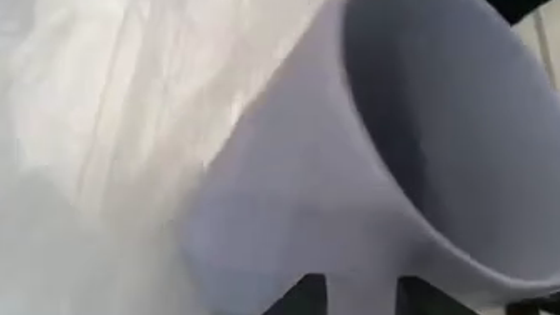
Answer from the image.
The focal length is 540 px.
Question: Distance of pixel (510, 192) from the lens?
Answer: around 15.2 centimeters

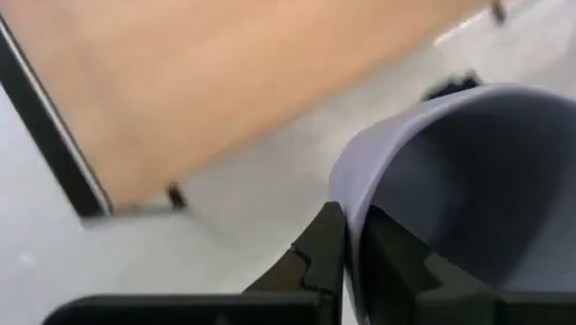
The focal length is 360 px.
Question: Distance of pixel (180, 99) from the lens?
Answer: around 20.9 centimeters

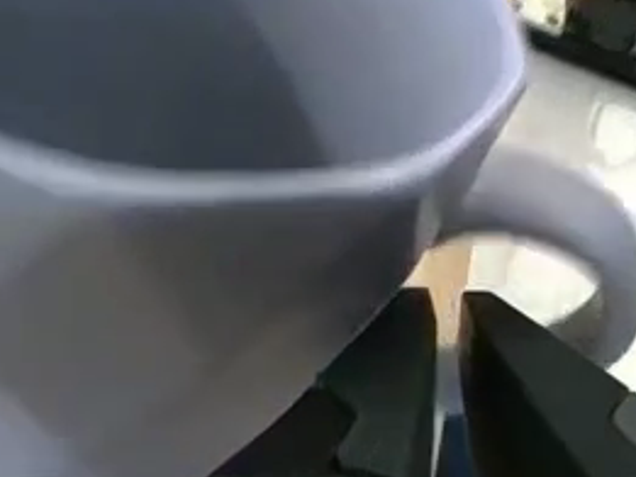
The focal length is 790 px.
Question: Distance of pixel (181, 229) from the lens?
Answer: around 7.2 centimeters

